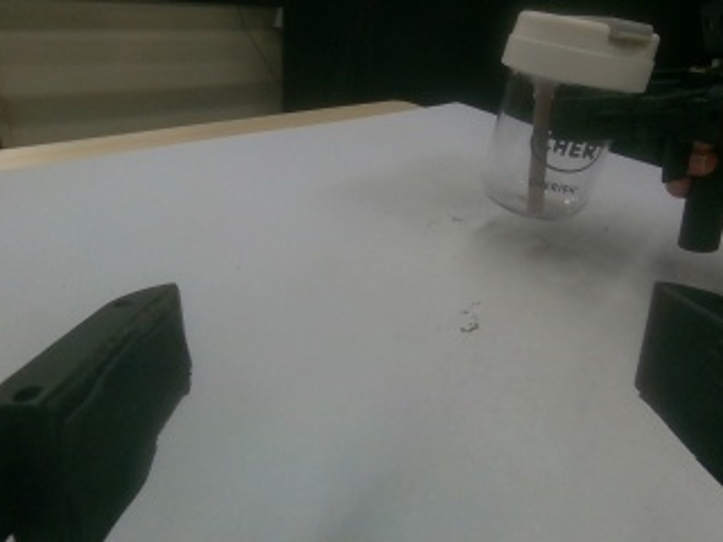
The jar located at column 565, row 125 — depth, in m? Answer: 0.265
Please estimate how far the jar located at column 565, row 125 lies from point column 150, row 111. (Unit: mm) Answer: 1563
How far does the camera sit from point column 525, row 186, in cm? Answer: 30.1
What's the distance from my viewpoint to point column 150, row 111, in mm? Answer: 1551
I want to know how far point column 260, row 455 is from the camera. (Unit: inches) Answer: 7.0
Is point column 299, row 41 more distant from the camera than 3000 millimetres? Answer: No
